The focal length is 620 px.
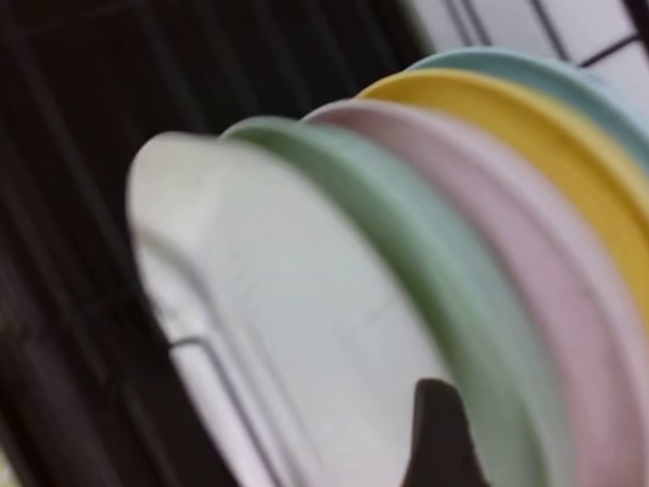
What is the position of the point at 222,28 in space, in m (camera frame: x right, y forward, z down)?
(-0.055, 0.342, -0.116)

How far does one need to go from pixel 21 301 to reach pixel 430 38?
28.1 cm

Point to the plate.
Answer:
[306,337]

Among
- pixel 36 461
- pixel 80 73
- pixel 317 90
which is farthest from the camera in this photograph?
pixel 317 90

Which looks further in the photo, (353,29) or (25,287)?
(353,29)

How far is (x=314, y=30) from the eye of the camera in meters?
0.365

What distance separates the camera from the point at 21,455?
0.872 ft

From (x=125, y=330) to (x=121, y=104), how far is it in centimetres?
11.2

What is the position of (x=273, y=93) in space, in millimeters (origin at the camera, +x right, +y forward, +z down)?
(-28, 347, -82)

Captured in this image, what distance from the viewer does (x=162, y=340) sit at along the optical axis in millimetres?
297

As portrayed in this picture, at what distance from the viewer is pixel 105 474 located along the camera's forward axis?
276 mm

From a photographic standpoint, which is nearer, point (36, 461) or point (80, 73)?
point (36, 461)

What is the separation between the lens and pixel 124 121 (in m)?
0.311

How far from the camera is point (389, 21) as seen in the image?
1.275ft

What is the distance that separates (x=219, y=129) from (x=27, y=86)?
0.092 meters

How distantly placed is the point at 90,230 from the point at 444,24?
0.825ft

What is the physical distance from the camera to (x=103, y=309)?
28.9cm

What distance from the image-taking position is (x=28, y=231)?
0.284 meters
